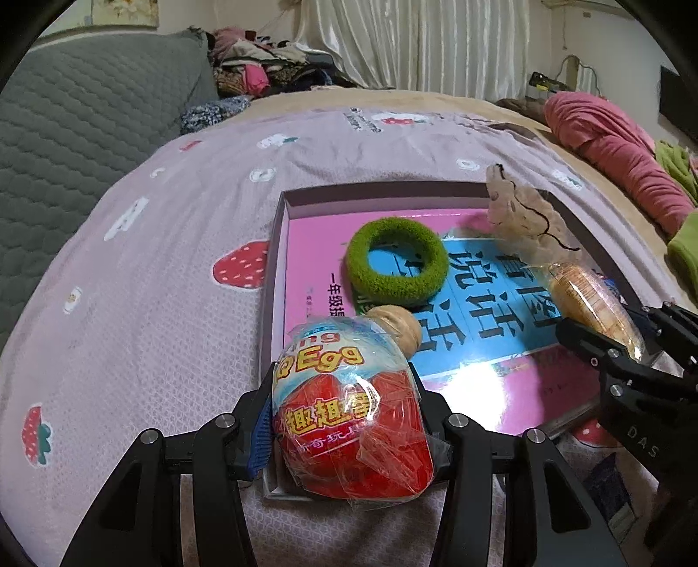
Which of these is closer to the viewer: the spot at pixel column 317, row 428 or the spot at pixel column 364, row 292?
spot at pixel column 317, row 428
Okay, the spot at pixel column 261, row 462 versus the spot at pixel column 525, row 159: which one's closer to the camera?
spot at pixel column 261, row 462
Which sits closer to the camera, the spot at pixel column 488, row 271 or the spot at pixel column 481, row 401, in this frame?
spot at pixel column 481, row 401
